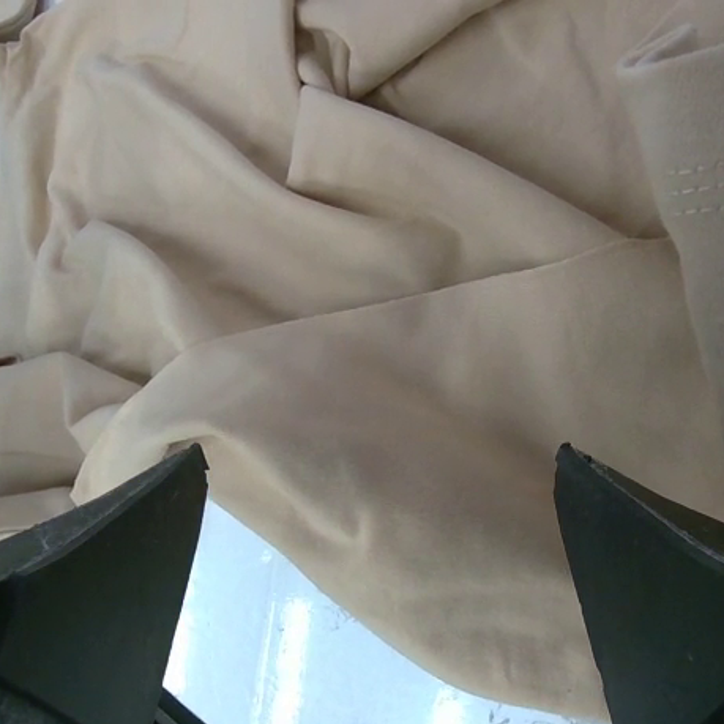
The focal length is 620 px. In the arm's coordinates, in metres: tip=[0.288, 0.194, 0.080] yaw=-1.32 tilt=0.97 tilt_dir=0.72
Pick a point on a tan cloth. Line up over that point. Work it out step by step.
Tan cloth: pixel (380, 279)
Going straight down, the gripper lands at: (465, 443)
Offset right in the picture ≈ -0.044 m
Offset up in the picture ≈ 0.055 m
Picture right, in the arm's axes = (cos(yaw), sin(yaw)) = (cos(-1.32), sin(-1.32)) = (0.248, -0.969)
Picture up, in the arm's axes = (-sin(yaw), cos(yaw)) = (0.969, 0.248)
Move = offset right × picture right + offset up × picture up = -0.044 × (0.248, -0.969) + 0.055 × (0.969, 0.248) = (0.042, 0.056) m
New position = tip + move = (0.288, 0.194) + (0.042, 0.056) = (0.330, 0.250) m
Length of the move = √(0.042² + 0.056²) = 0.070 m
Lined up already (within 0.02 m)? 0.070 ≥ 0.02, so no
